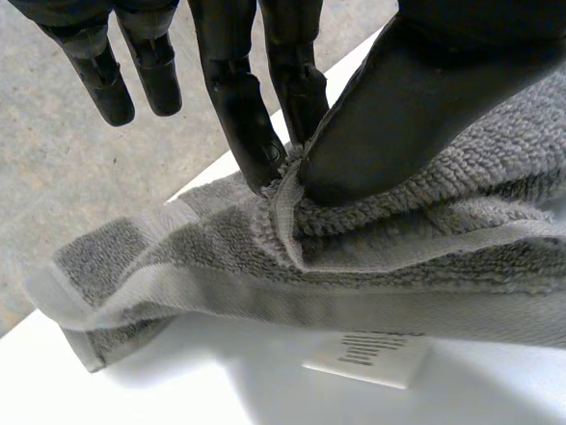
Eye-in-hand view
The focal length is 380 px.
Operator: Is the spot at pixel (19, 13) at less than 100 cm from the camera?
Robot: yes
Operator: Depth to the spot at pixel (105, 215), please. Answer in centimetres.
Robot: roughly 59.2 cm
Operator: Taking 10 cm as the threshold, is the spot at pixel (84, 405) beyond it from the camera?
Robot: yes
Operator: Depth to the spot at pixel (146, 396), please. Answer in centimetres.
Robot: roughly 19.5 cm
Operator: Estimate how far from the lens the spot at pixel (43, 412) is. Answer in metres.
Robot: roughly 0.242 m
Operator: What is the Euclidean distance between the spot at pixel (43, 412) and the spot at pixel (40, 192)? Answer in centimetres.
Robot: roughly 40.1 cm
